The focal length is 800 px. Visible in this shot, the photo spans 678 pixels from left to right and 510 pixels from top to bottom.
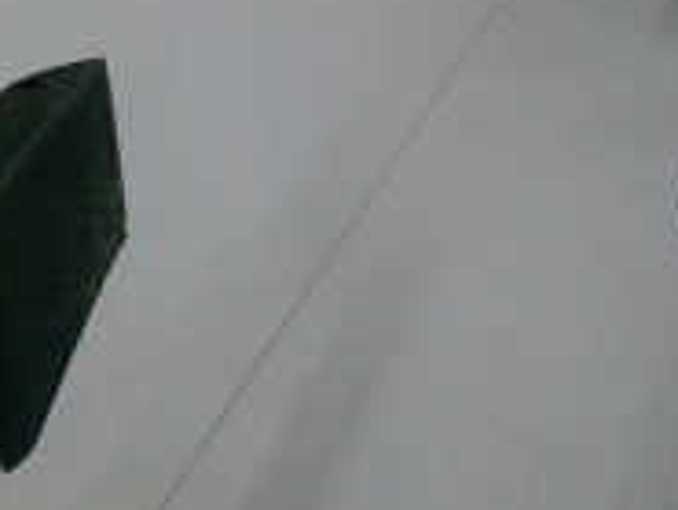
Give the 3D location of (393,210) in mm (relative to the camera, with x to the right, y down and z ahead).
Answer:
(14, -12, 205)

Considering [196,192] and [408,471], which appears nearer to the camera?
[408,471]

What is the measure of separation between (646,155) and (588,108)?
0.071 ft

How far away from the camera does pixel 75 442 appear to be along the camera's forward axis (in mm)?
173

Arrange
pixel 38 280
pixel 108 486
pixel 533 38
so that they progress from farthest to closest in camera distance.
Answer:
pixel 533 38, pixel 108 486, pixel 38 280

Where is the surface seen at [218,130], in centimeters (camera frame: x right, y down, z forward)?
(-3.2, -3.4, 21.3)

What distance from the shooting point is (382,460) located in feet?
0.576

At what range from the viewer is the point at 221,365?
0.600 feet

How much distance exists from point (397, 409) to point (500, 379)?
1.00 inches

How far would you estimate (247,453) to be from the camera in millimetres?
174

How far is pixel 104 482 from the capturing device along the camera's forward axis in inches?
6.67

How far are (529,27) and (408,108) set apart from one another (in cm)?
5.3

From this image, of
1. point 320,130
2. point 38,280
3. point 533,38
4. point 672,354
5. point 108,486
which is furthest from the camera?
point 533,38

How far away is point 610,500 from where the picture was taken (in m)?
0.175

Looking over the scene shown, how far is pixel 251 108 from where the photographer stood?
218mm

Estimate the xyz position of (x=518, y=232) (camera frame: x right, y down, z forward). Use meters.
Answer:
(0.047, -0.006, 0.206)

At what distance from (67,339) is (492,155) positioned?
0.148 metres

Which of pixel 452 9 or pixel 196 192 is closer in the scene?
pixel 196 192

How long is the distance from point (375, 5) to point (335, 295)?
0.100 meters

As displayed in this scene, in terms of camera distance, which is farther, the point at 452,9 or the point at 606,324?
the point at 452,9

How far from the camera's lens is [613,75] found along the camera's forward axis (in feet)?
0.768

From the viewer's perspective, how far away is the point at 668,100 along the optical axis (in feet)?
0.757

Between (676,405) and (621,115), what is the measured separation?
0.281 ft
